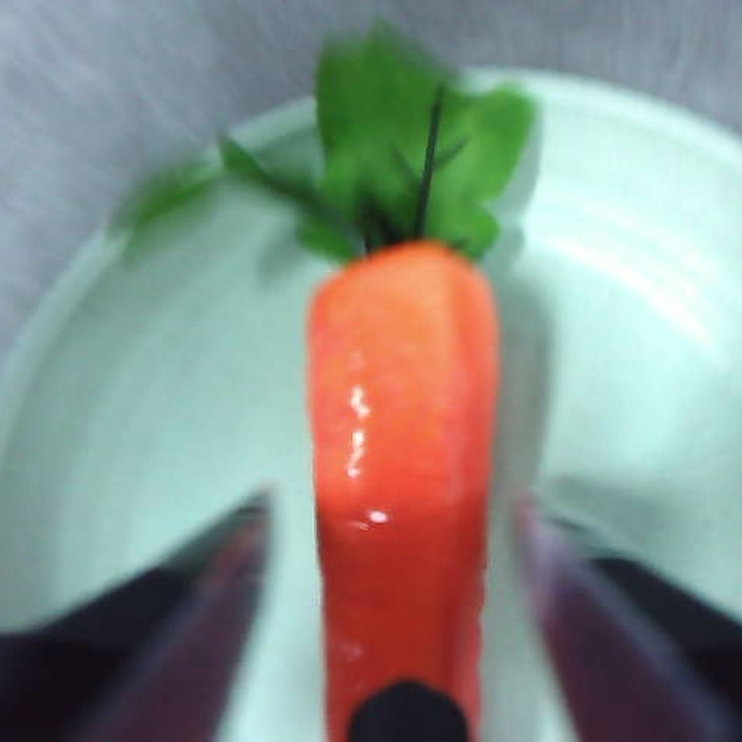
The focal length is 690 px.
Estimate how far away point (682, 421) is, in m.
0.147
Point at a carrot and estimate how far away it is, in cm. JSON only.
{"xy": [401, 466], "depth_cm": 12.0}
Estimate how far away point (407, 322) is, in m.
0.123
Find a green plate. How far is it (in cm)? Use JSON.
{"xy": [694, 388], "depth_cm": 14.8}
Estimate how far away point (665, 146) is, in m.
0.140
